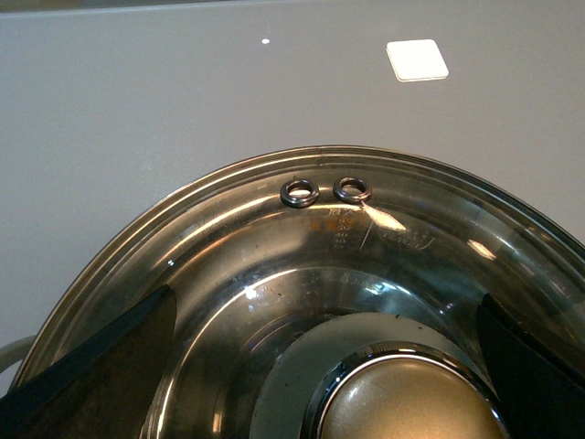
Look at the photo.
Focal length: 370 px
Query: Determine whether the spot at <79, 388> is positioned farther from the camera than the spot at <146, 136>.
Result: No
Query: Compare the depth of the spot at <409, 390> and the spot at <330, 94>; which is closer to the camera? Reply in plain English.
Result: Closer: the spot at <409, 390>
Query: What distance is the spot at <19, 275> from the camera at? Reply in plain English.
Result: 25.9 cm.
